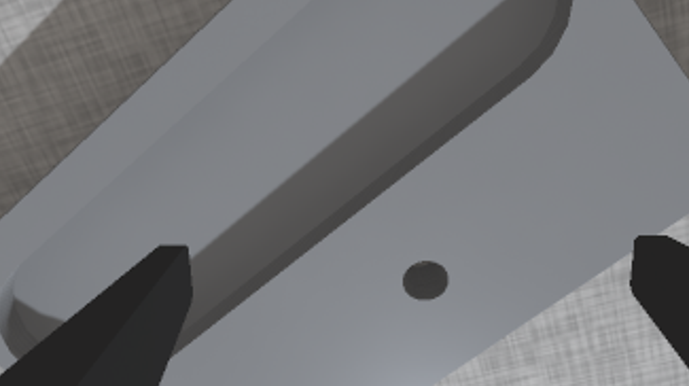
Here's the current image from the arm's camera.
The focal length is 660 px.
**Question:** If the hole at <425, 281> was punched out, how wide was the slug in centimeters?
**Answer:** 1.4

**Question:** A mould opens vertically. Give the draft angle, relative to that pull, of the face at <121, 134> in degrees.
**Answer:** 90

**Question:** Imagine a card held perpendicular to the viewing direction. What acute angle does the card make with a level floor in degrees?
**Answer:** 24

